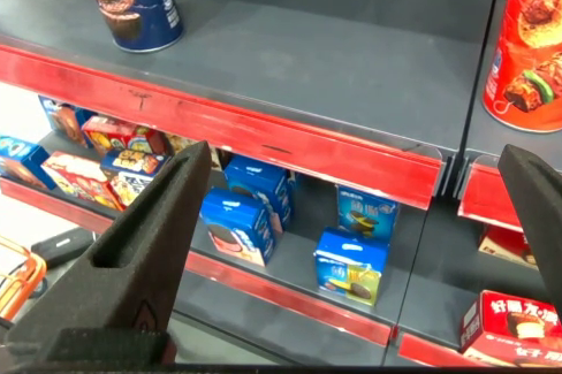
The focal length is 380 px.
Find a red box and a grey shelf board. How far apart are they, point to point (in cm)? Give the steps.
Red box: at (513, 335), depth: about 46.7 cm
Grey shelf board: at (331, 44), depth: about 36.3 cm
Offset across the image: about 39.7 cm
Depth offset = 46.7 - 36.3 = 10.4 cm
Straight-line distance = sqrt(offset across the image^2 + depth offset^2) = sqrt(39.7^2 + 10.4^2) = 41.0 cm
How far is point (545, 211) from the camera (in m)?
0.098
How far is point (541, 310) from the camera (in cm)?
48.1
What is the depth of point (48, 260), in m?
1.131
